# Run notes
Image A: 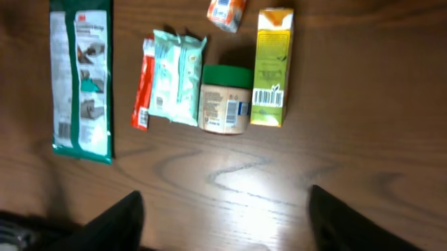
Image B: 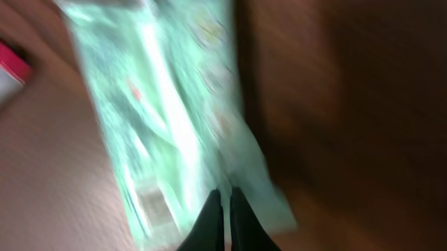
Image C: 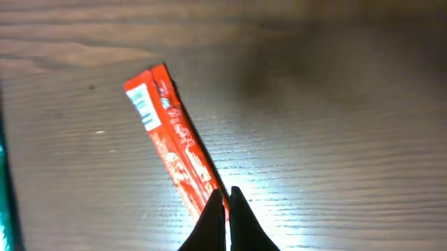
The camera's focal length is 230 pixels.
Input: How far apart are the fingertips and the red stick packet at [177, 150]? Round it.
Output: About 8cm
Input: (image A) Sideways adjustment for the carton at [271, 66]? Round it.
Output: 5cm to the right
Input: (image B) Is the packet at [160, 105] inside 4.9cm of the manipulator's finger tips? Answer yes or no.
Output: No
